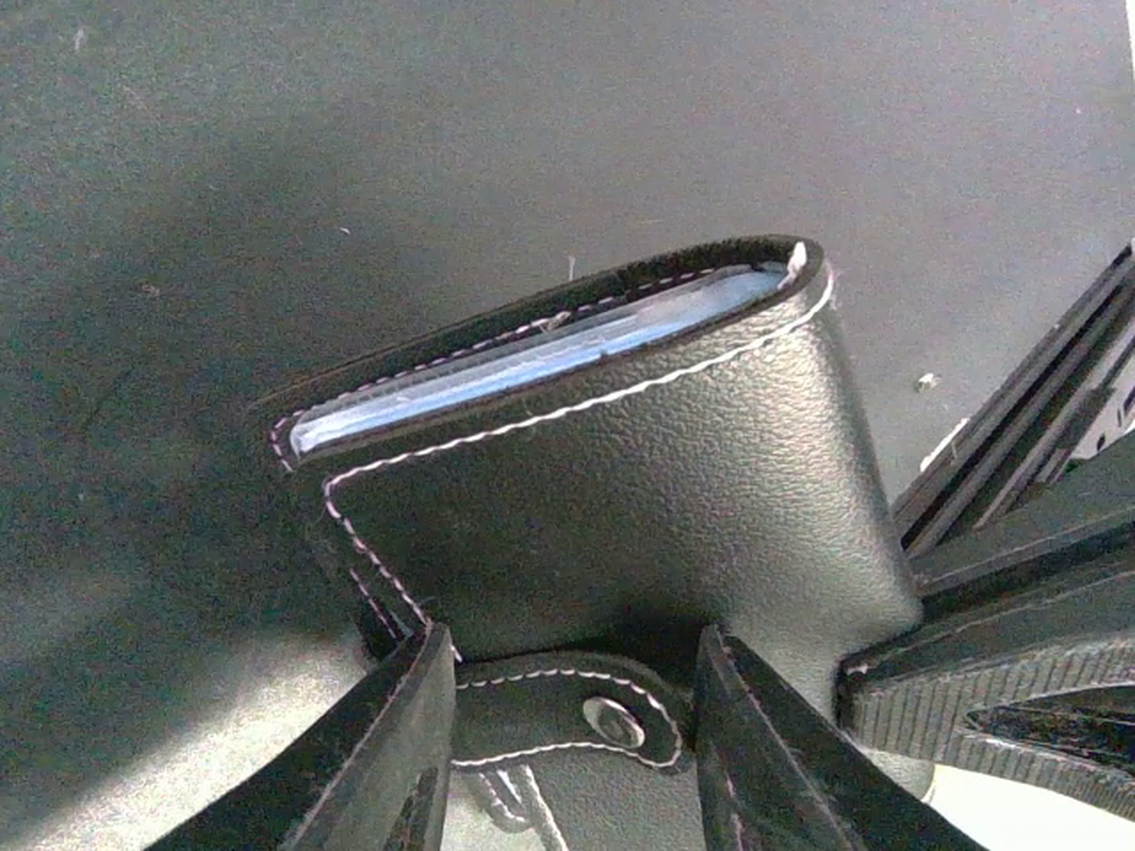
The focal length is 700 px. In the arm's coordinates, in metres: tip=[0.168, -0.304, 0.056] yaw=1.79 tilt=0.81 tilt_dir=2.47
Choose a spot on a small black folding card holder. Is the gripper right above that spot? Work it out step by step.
Small black folding card holder: pixel (673, 515)
Where the gripper would land: (573, 671)
Offset right in the picture ≈ 0.000 m
Offset up in the picture ≈ 0.024 m
Picture right, in the arm's axes = (cos(yaw), sin(yaw)) = (cos(1.79), sin(1.79)) = (-0.217, 0.976)
Picture up, in the arm's axes = (-sin(yaw), cos(yaw)) = (-0.976, -0.217)
Move = offset right * picture right + offset up * picture up = 0.000 * (-0.217, 0.976) + 0.024 * (-0.976, -0.217) = (-0.023, -0.005) m
New position = tip + move = (0.168, -0.304) + (-0.023, -0.005) = (0.145, -0.309) m
Length of the move = sqrt((-0.023)^2 + (-0.005)^2) = 0.024 m
Lined up (within 0.02 m)? 0.024 >= 0.02, so no
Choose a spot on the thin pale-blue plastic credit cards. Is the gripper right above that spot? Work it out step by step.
Thin pale-blue plastic credit cards: pixel (532, 366)
Where the gripper would land: (573, 671)
Offset right in the picture ≈ -0.015 m
Offset up in the picture ≈ 0.040 m
Picture right, in the arm's axes = (cos(yaw), sin(yaw)) = (cos(1.79), sin(1.79)) = (-0.217, 0.976)
Picture up, in the arm's axes = (-sin(yaw), cos(yaw)) = (-0.976, -0.217)
Move = offset right * picture right + offset up * picture up = -0.015 * (-0.217, 0.976) + 0.040 * (-0.976, -0.217) = (-0.036, -0.023) m
New position = tip + move = (0.168, -0.304) + (-0.036, -0.023) = (0.132, -0.327) m
Length of the move = sqrt((-0.036)^2 + (-0.023)^2) = 0.043 m
Lined up (within 0.02 m)? 0.043 >= 0.02, so no
